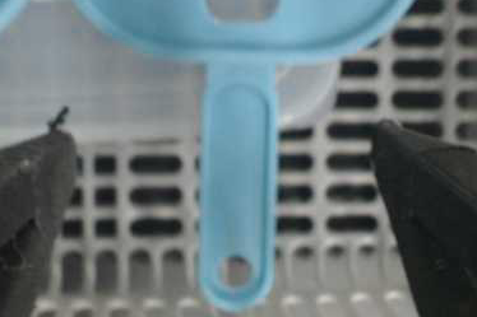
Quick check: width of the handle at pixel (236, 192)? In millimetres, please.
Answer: 26 mm
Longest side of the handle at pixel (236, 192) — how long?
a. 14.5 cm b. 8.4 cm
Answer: b
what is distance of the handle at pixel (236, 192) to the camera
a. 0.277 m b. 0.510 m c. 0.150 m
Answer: a
